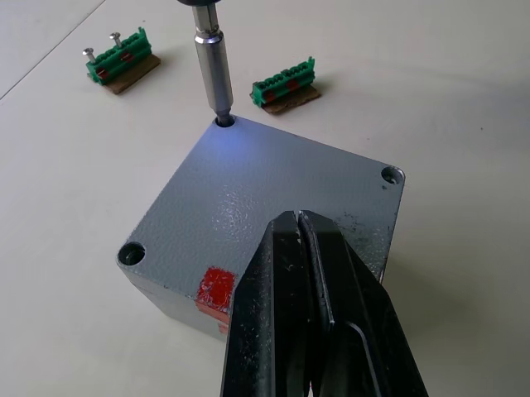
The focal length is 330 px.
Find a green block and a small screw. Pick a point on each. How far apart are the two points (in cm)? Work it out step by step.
Green block: pixel (295, 78), depth ~ 20.7 cm
Small screw: pixel (114, 36), depth ~ 20.6 cm
Difference in the image plane ~ 11.8 cm
Depth difference = 20.7 - 20.6 = 0.1 cm
Straight-line distance = sqrt(difference in the image plane**2 + depth difference**2) = sqrt(11.8**2 + 0.1**2) = 11.8 cm
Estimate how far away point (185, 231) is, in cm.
10.2
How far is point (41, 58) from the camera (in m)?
0.224
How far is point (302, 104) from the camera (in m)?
0.212
